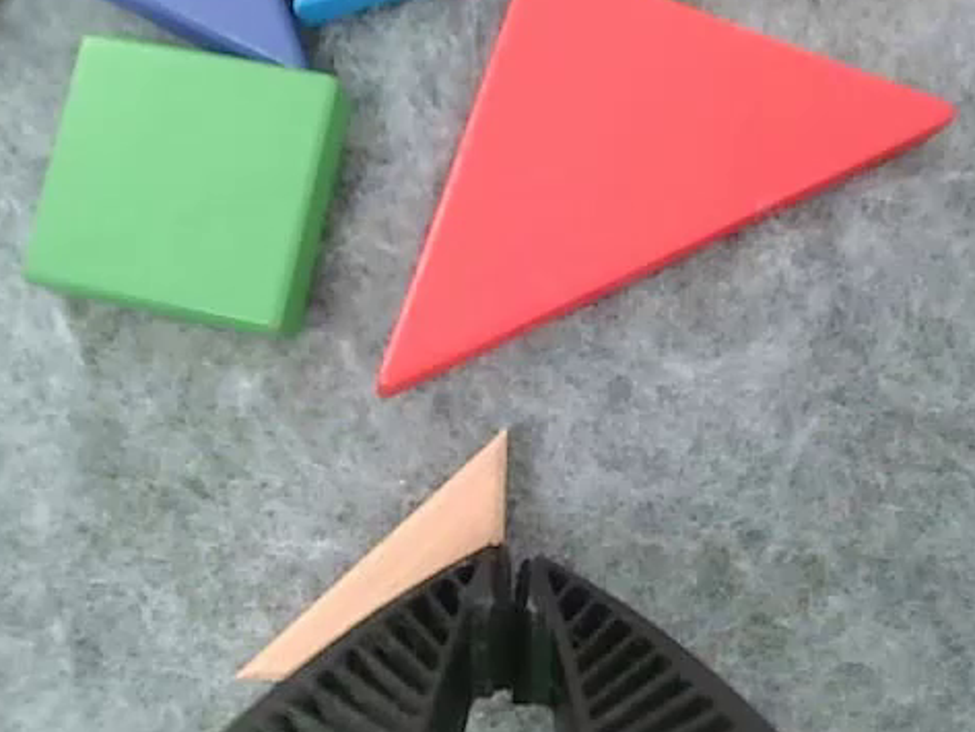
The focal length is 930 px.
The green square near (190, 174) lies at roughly 12.3 centimeters from the camera.
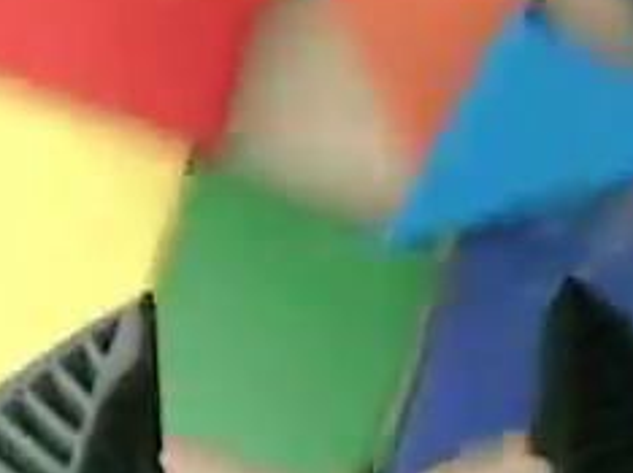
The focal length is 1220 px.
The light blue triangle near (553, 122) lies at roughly 14.9 centimeters from the camera.
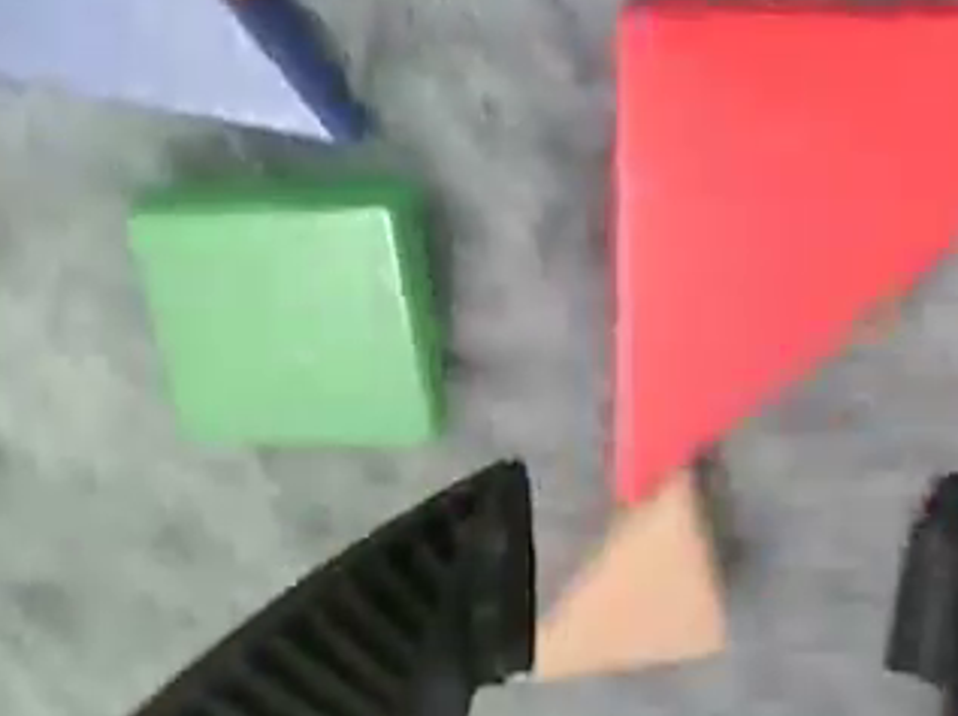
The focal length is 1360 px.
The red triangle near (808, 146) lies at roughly 16.4 centimeters from the camera.
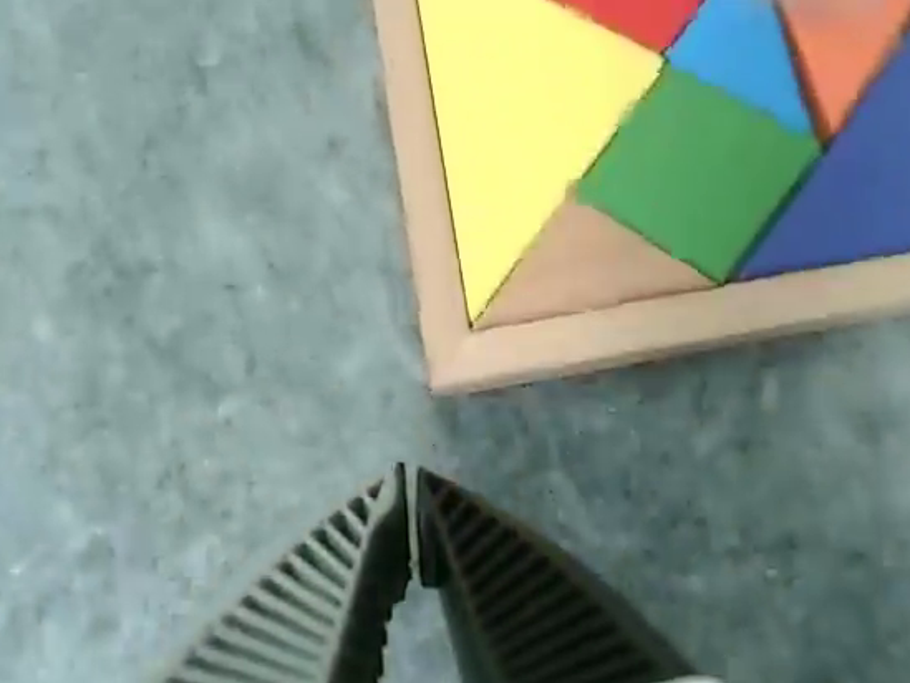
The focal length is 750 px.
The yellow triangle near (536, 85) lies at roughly 15.8 centimeters from the camera.
